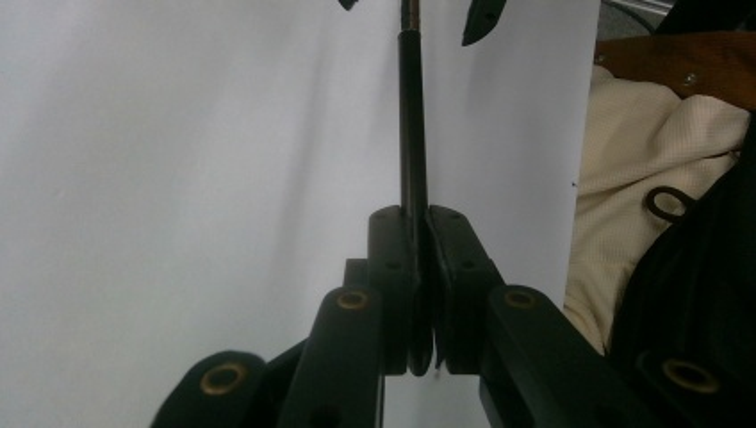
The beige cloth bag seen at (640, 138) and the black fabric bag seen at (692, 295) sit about 5 in from each other.
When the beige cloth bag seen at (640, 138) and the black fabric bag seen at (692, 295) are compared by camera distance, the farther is the beige cloth bag.
